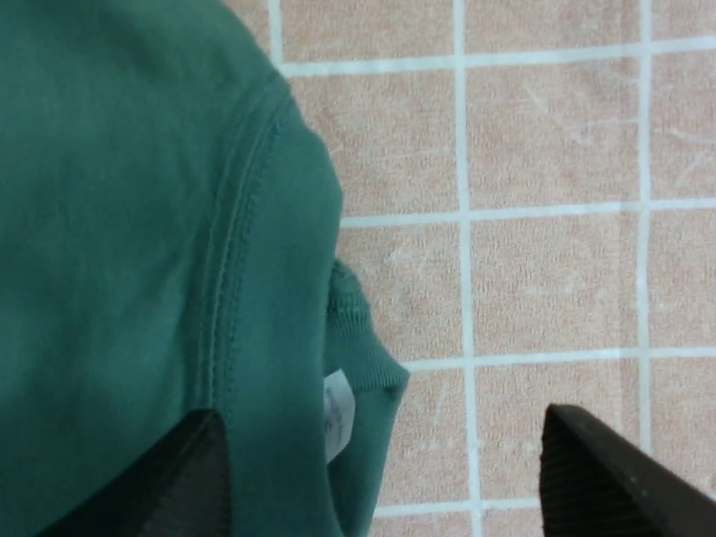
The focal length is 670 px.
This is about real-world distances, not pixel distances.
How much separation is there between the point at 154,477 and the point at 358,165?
10.5 centimetres

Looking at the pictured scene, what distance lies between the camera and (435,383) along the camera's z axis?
7.08 inches

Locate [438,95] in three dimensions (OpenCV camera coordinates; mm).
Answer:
(21, -44, 174)

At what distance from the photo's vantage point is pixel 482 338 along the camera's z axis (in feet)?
0.589

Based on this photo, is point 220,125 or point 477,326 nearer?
point 220,125

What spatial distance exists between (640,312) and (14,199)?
0.158 m

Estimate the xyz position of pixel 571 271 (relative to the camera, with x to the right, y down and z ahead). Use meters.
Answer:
(0.057, 0.001, 0.179)

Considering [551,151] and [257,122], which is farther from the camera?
[551,151]

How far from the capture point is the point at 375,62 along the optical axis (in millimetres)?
173

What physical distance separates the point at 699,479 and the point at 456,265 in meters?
0.089

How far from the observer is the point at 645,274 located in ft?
0.590

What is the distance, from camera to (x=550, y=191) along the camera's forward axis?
0.581ft

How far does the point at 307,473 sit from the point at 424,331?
4.7 cm

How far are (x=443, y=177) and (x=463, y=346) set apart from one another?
0.045 m

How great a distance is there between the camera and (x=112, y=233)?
158mm

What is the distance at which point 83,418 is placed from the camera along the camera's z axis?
15.9cm

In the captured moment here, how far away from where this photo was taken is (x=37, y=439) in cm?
15.8

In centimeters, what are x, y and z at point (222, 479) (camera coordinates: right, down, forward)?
(-2.3, 3.6, 11.4)

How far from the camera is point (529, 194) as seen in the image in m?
0.177

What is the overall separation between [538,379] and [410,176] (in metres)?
0.064
